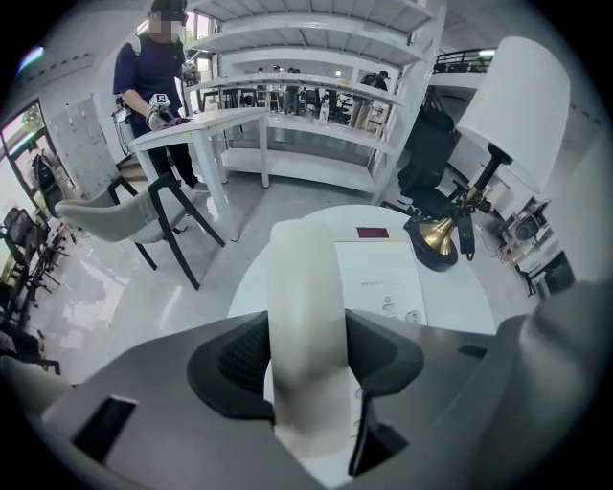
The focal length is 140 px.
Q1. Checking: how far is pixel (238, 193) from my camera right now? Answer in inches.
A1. 51.7 in.

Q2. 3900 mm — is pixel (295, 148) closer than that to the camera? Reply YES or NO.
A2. YES.

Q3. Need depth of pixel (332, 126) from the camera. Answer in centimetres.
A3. 115.3 cm.

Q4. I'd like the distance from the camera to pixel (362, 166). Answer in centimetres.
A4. 168.1 cm.

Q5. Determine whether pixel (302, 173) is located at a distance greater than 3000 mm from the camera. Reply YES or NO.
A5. NO.

